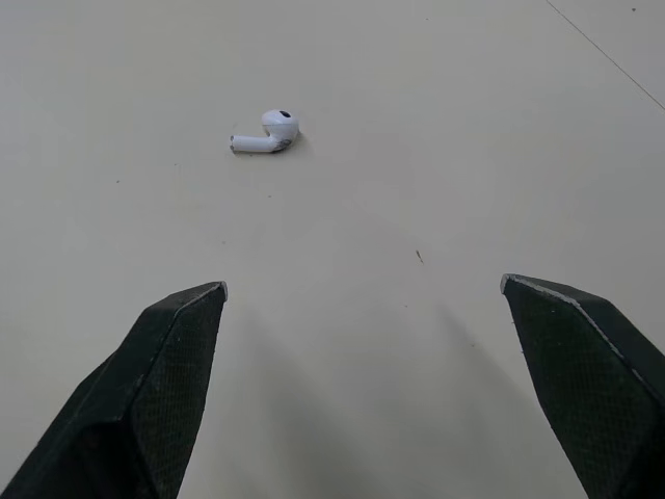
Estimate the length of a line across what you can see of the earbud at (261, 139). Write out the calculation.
Physical size ≈ 2.7 cm
Edges: (242, 153), (294, 117)
Size in the image = √((294 - 242)² + (153 - 117)²) = 63 px
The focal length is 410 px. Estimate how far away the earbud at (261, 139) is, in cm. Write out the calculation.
Distance = focal length · physical size / size in the image = 410 · 2.7 / 63 = 17.6 cm
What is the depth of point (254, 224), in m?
0.158
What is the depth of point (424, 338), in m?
0.139
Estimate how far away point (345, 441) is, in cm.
11.6
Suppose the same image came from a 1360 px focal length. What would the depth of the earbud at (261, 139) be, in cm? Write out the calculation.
Distance = focal length · physical size / size in the image = 1360 · 2.7 / 63 = 58.3 cm
